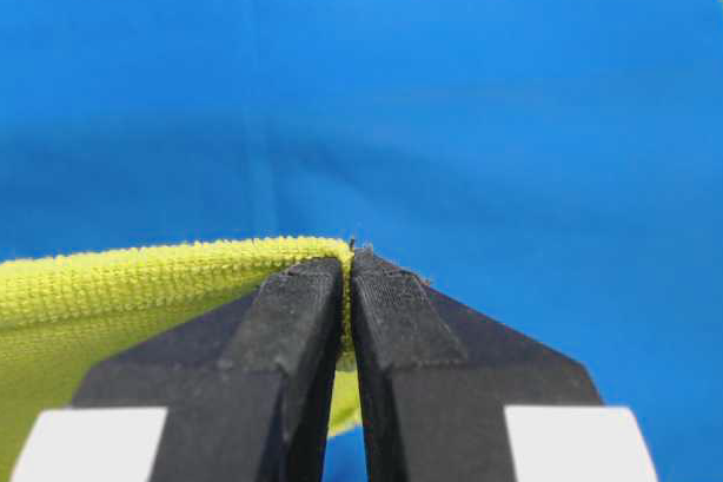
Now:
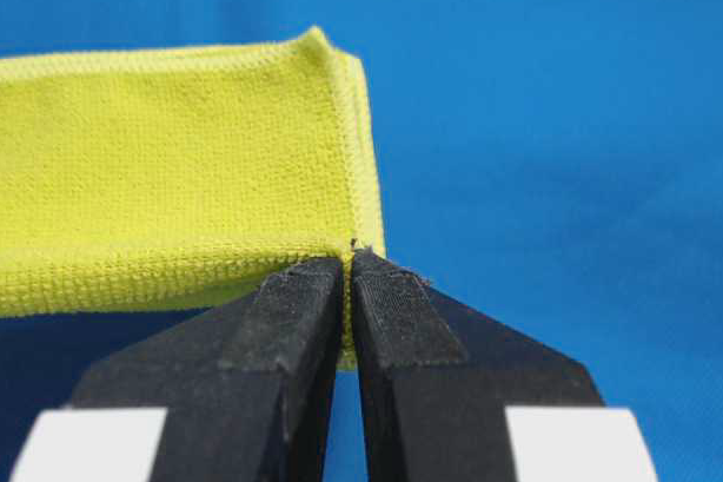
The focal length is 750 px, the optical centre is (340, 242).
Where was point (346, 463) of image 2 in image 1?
out of view
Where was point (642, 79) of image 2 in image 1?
[619, 389]
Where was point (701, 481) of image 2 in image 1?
out of view
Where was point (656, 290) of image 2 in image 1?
out of view
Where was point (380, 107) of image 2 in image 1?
hidden
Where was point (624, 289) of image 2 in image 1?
out of view
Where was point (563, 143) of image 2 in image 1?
hidden
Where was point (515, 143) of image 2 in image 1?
hidden
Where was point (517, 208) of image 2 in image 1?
out of view
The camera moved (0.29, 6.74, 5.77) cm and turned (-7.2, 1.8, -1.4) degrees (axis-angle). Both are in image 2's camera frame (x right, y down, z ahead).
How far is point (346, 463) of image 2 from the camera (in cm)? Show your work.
Match in image 1: out of view, so can't triangulate
Depth ≈ 17.9 cm
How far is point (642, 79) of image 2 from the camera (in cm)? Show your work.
Match in image 1: (619, 389)
Lens distortion: small
Without the rotation = (619, 389) rotated by (7.2, -1.8, 1.4) degrees = (586, 298)
Disparity in y = 298 - 79 = 219 px
Pixels from centre = 298 - 242 = 56 px
Depth = (focal length × move down - pixels from centre × move ahead) / disparity = (750 × 6.74 - 56 × 5.77) / 219 = (5055 - 323.12) / 219 = 4731.88 / 219 = 21.6 cm
